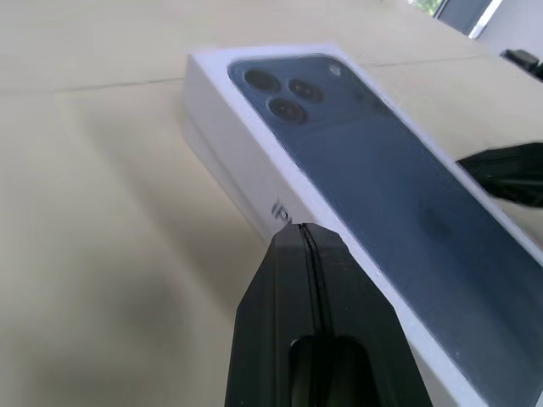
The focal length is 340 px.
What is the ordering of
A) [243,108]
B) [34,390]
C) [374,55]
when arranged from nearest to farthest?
[34,390]
[243,108]
[374,55]

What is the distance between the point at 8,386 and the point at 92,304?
2.7cm

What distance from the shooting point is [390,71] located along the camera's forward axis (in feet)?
1.026

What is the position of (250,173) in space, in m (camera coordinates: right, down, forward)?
(-0.008, -0.012, 0.123)

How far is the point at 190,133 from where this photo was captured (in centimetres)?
15.7

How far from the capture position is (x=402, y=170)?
0.139 metres

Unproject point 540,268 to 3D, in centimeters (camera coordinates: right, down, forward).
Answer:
(10.8, 2.5, 13.2)

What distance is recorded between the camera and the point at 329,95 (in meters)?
0.149

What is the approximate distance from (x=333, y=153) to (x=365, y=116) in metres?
0.038

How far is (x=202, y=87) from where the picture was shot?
129mm

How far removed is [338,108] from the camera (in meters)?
0.146

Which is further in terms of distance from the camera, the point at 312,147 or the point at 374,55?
the point at 374,55

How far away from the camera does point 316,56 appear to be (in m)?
0.167

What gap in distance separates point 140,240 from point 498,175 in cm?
17.5

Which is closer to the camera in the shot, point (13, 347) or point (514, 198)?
point (13, 347)

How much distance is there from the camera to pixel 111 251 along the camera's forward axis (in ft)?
0.381

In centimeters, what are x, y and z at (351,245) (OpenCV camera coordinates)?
(2.5, 1.2, 10.4)

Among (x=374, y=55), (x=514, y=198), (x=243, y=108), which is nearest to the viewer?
(x=243, y=108)

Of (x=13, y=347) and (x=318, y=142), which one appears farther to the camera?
(x=318, y=142)

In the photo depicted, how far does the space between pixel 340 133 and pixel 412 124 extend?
0.181 ft

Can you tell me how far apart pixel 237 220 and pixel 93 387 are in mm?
76

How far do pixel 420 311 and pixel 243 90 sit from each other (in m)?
0.098

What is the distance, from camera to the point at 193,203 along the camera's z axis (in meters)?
0.141
